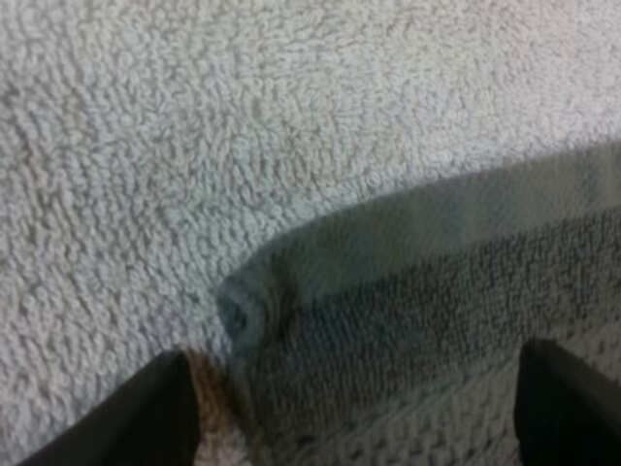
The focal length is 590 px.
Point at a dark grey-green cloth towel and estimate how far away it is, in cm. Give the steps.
Position in the image: (372, 311)
Endpoints: (405, 192), (458, 389)
Size in pixels = √((458 - 405)² + (389 - 192)²) = 204 px
Real size ≈ 4.3 cm
Depth = focal length × real size / size in pixels = 590 × 4.3 / 204 = 12.4 cm
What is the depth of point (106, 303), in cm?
10.8
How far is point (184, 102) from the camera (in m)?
0.11
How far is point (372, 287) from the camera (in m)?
0.11
